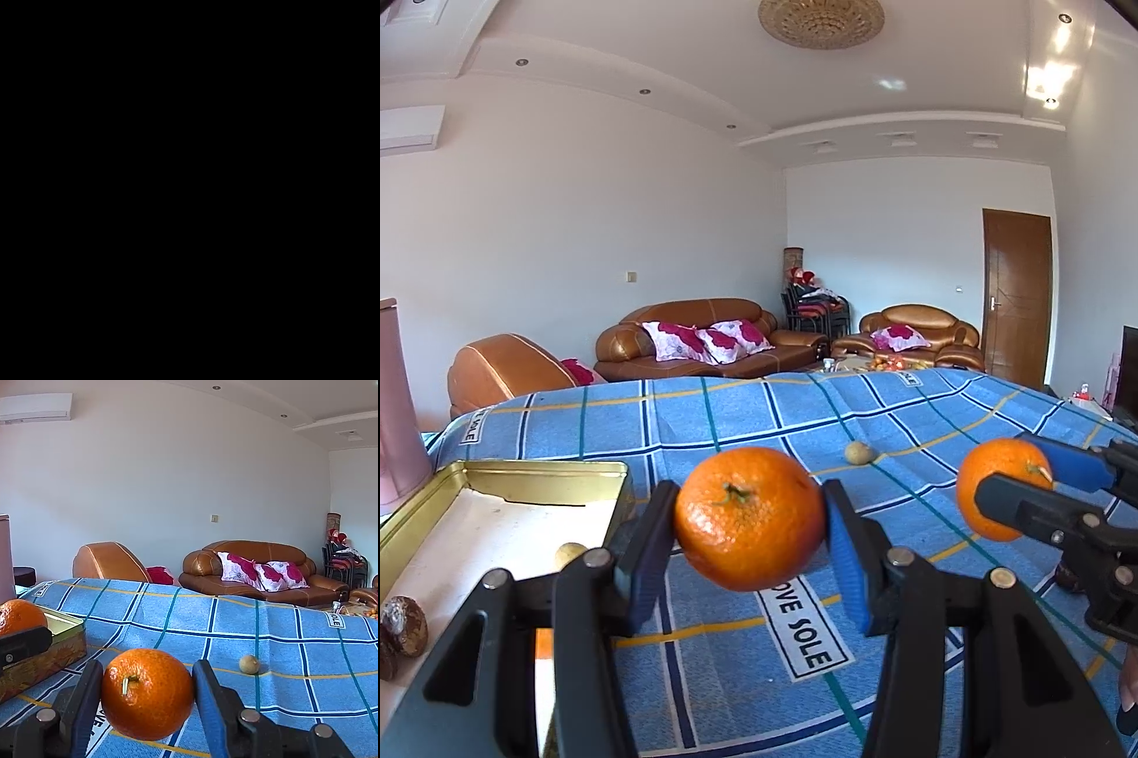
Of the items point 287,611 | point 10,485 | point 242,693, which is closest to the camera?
point 242,693

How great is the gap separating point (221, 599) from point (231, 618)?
0.04 meters

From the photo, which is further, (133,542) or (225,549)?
(225,549)

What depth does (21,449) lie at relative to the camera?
1979 millimetres

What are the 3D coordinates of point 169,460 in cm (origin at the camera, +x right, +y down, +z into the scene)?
(-17.9, -124.8, 272.7)

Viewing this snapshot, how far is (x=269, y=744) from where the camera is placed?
6.0 centimetres

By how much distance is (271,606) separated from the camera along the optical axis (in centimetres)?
44.8

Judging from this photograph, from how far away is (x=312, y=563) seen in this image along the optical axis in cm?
349.6

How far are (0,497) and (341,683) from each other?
9.208ft

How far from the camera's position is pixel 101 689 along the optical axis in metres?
0.10

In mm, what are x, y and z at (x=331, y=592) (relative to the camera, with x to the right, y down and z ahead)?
(1835, 236, 2884)

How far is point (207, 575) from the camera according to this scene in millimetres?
2646

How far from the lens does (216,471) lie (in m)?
3.02

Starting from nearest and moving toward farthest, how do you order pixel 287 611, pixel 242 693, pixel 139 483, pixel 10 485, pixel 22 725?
pixel 22 725 → pixel 242 693 → pixel 287 611 → pixel 10 485 → pixel 139 483

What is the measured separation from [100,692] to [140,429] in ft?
9.69

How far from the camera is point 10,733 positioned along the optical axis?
55 millimetres

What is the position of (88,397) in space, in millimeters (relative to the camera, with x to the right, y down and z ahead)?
(-976, -1935, 2180)

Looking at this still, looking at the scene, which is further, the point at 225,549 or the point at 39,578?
the point at 225,549

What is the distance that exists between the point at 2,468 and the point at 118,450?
4.021 feet

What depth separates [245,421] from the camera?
10.204 ft

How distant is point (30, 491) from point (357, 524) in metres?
4.69

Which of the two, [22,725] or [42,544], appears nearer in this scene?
[22,725]

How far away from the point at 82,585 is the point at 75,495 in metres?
2.17
